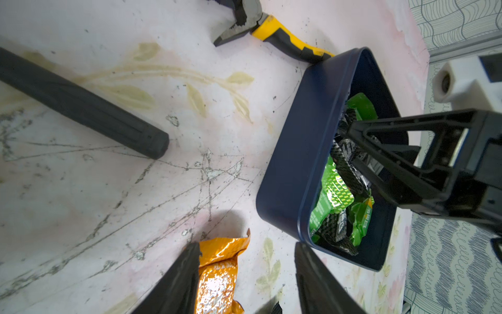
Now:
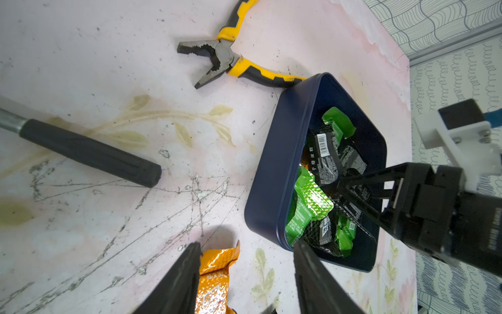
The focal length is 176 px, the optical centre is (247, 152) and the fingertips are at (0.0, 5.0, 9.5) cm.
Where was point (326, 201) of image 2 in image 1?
[347, 193]
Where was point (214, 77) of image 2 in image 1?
[238, 34]
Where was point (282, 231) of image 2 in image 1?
[305, 224]
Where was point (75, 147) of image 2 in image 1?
[61, 97]
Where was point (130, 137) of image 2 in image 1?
[132, 94]
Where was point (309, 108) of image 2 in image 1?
[345, 85]
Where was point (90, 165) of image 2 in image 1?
[81, 123]
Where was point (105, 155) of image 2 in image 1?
[100, 110]
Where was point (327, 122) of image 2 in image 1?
[351, 109]
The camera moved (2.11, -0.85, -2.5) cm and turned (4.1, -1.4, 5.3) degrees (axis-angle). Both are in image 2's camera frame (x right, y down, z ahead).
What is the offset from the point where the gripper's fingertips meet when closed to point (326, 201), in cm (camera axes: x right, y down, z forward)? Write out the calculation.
Match in image 1: (347, 193)
Lens distortion: small
Corrected for the turn = (347, 193) rotated by (-4.1, 1.4, -5.3) degrees = (359, 197)
Shift in x = 359 - 326 = 33 px
Pixels from centre = 359 - 247 = 112 px
Depth = (focal length * move right - pixels from centre * move ahead) / shift = (176 * 2.11 - 112 * (-2.5)) / 33 = (371.36 - (-280)) / 33 = 651.36 / 33 = 19.7 cm
Right of the camera ~ 8.9 cm
Down from the camera ~ 5.1 cm
From the fingertips = (right, down, depth) - fingertips = (8.9, 5.1, 19.7) - (0.0, 5.0, 9.5) = (8.9, 0.1, 10.2) cm
Between the fingers? no
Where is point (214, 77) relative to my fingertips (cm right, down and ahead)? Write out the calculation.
Match in image 1: (238, 34)
Lens distortion: small
Corrected for the turn = (238, 34) rotated by (-4.1, 1.4, -5.3) degrees = (233, 53)
Shift in y = 53 - 77 = -24 px
Pixels from centre = 53 - 152 = -99 px
Depth = (focal length * move down - pixels from centre * move ahead) / shift = (176 * (-0.85) - (-99) * (-2.5)) / (-24) = (-149.6 - 247.5) / (-24) = -397.1 / (-24) = 16.5 cm
Right of the camera ~ -3.1 cm
Down from the camera ~ -6.7 cm
From the fingertips = (right, down, depth) - fingertips = (-3.1, -6.7, 16.5) - (0.0, 5.0, 9.5) = (-3.1, -11.7, 7.0) cm
Between the fingers? no
